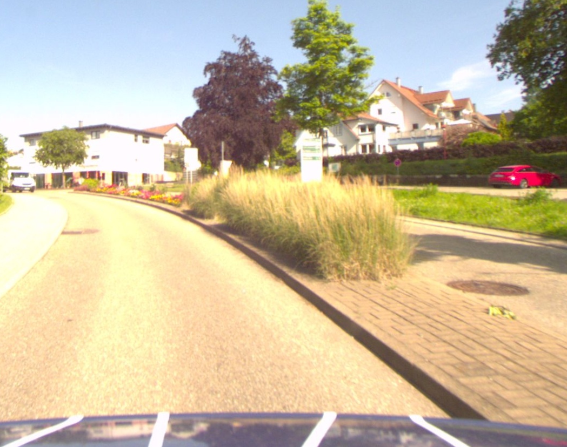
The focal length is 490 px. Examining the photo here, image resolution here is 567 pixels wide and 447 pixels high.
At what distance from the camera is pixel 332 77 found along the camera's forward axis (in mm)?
26975

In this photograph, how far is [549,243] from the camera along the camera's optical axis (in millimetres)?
10640

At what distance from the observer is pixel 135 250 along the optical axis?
9.68 meters

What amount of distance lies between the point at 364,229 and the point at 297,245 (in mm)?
1071

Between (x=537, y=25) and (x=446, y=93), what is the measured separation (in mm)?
48538

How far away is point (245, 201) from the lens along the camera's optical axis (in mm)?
9844

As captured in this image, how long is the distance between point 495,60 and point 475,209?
1096 inches

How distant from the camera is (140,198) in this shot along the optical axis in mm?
24519

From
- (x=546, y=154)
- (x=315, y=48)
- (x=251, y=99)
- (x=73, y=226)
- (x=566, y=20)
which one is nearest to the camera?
(x=73, y=226)

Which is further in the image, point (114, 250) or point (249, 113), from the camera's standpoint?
point (249, 113)

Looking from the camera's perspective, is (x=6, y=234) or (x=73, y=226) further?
(x=73, y=226)

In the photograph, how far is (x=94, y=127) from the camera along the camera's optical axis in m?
66.1

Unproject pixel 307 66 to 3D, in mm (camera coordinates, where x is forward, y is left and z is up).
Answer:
(24353, -940, 7693)

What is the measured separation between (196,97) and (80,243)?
51207 mm

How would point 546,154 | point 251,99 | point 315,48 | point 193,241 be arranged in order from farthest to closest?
1. point 251,99
2. point 546,154
3. point 315,48
4. point 193,241

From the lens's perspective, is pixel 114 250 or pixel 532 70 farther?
pixel 532 70

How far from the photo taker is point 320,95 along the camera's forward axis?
86.7ft

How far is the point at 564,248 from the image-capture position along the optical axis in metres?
10.3

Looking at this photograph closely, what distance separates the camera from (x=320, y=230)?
6473 mm

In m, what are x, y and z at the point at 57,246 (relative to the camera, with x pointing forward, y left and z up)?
(10.07, 5.00, -0.55)

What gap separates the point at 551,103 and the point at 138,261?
3772cm

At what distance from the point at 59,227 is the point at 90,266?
6089 millimetres

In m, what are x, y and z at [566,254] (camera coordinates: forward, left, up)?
(9.78, -4.50, -0.42)
